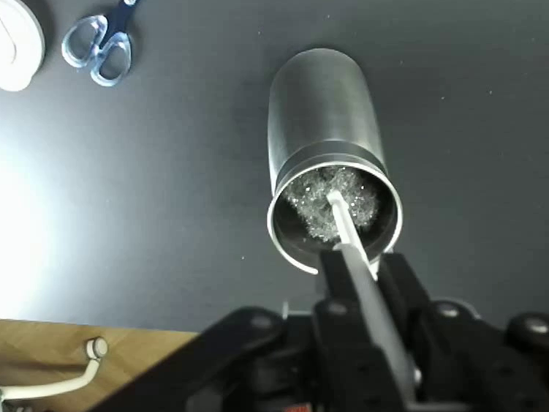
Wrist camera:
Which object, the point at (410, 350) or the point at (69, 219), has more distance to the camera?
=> the point at (69, 219)
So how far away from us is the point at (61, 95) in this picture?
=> 0.542 metres
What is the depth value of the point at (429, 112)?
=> 0.541 metres
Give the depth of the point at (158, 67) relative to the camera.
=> 0.525 metres
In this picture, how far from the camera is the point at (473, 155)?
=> 0.563 metres
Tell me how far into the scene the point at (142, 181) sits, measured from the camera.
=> 0.589 metres
